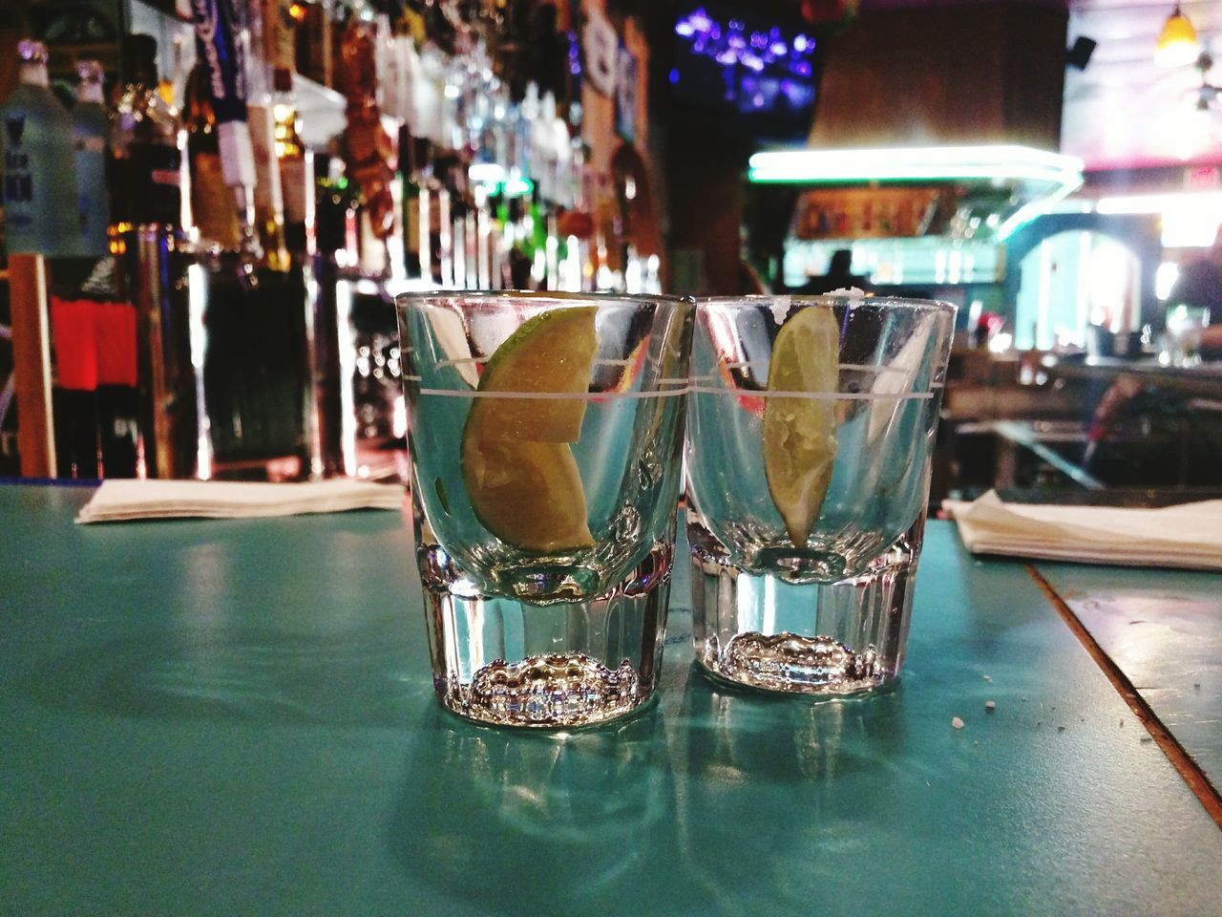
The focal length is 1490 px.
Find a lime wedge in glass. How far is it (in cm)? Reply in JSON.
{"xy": [532, 435], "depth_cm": 26.7}
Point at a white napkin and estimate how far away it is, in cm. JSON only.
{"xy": [232, 498], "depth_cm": 48.5}
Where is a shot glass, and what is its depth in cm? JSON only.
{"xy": [544, 498], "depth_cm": 26.8}
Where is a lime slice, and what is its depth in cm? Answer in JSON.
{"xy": [801, 418], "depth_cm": 28.5}
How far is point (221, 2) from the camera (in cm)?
70.7
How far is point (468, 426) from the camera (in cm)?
27.0
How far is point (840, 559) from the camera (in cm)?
28.9
